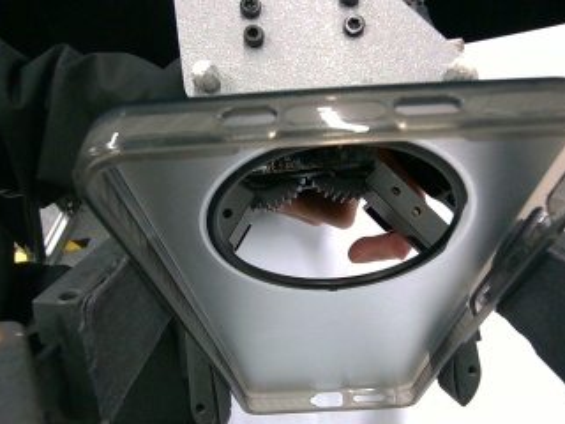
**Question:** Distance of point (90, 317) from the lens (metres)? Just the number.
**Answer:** 0.066

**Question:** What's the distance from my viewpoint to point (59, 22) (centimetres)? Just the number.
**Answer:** 100.9

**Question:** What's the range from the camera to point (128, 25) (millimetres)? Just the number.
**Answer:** 1000

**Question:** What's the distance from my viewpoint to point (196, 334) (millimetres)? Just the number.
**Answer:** 94

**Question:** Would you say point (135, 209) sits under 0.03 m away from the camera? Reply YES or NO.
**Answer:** NO.

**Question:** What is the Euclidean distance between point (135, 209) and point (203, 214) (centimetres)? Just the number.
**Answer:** 1.1

